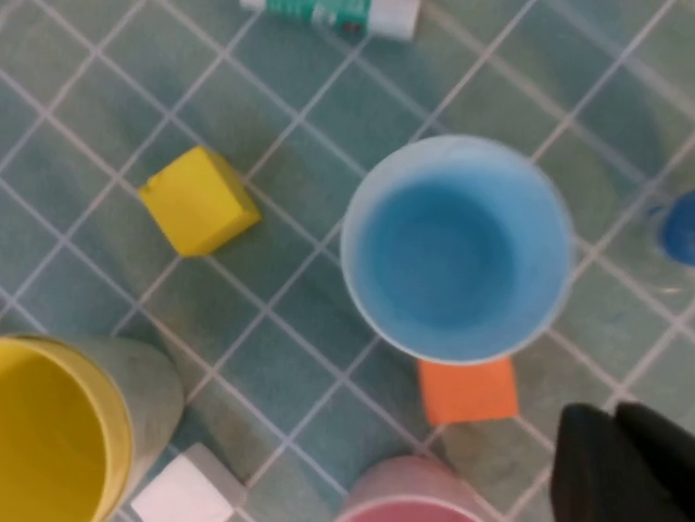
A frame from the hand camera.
What's the depth to the yellow cup near 66,437 in millimeters?
273
Range to the yellow block near 199,203 in millimeters?
273
To grasp the yellow block near 199,203, what opening width is needed in millimeters?
40
how far away is the orange block near 479,392 from the camera in this shot
Answer in millimeters.
260
distance camera the blue cup near 457,250
Answer in millimeters.
298
